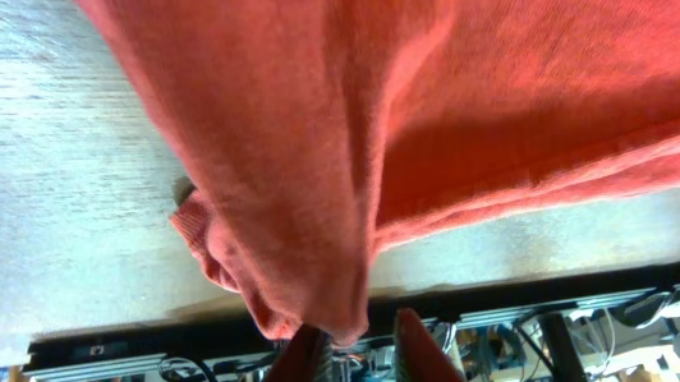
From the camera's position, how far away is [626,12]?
0.12m

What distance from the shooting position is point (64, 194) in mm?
169

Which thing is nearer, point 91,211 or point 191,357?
point 91,211

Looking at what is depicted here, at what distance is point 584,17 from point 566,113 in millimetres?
41

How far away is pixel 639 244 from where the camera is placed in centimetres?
32.2

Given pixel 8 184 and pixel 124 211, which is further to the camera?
pixel 124 211

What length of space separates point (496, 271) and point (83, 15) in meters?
0.31

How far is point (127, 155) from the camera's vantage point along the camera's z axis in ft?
0.50

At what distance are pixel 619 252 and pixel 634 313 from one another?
150mm

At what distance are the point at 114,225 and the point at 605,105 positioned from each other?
21.3 cm

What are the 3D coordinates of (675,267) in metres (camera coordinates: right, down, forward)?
(0.338, 0.078, 0.395)

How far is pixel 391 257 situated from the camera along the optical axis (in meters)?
0.27

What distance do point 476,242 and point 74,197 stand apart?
0.721 ft

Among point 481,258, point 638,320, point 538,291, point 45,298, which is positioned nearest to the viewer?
point 45,298

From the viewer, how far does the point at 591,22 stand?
121 mm

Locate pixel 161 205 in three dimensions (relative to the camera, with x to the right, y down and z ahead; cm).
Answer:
(-7.7, 0.6, 18.4)

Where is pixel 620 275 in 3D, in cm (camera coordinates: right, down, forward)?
(27.5, 8.3, 38.8)

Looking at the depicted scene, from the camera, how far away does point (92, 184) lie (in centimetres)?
16.5

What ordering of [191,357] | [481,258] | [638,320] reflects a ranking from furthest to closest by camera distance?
[638,320] > [191,357] > [481,258]

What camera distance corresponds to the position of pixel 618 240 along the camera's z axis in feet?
1.00

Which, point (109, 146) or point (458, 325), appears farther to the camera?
point (458, 325)

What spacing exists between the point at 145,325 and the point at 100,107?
24.2cm

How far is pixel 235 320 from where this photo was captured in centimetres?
34.2
